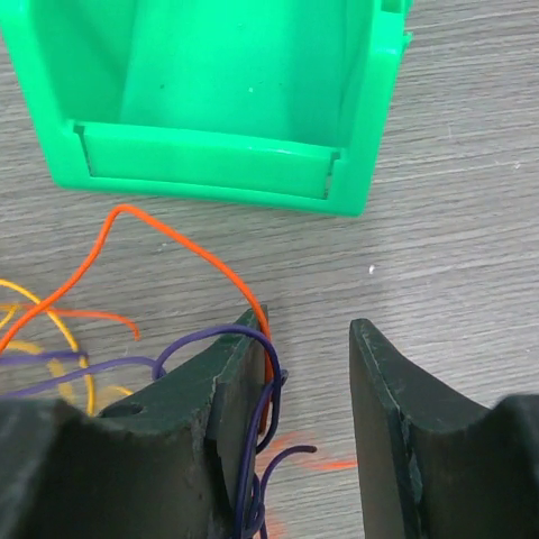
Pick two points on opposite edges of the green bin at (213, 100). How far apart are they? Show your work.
Real size ≈ 12.1 cm
Edge pixels: (28, 107), (387, 107)
Apparent size = 387 - 28 = 359 px
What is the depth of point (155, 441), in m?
0.046
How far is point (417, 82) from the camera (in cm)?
23.2
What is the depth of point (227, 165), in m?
0.180
